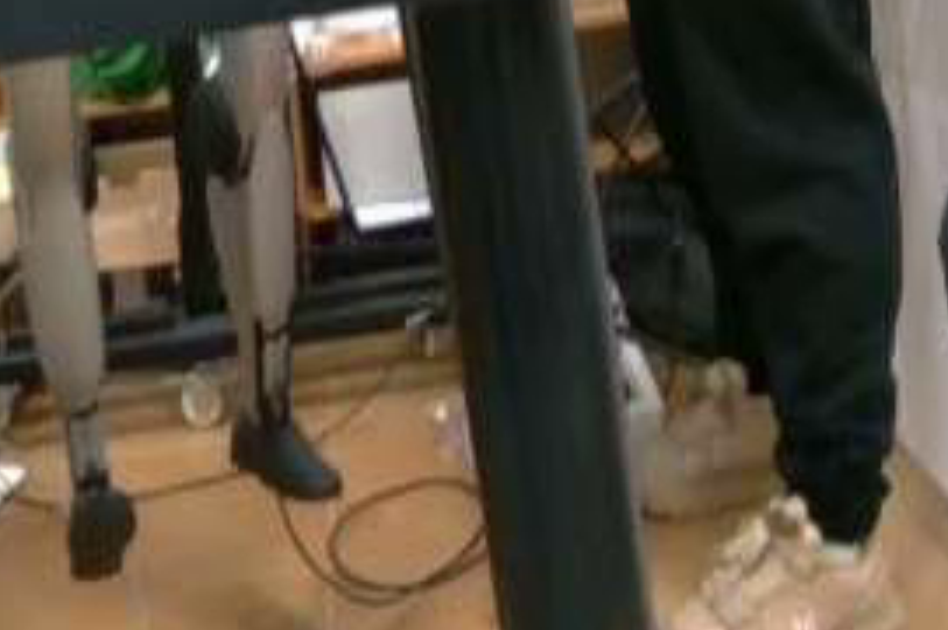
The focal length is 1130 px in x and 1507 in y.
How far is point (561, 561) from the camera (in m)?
0.335
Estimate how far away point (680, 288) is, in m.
1.858
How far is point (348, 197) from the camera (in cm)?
238.7
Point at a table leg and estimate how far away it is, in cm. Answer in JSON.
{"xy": [494, 64], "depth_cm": 30.8}
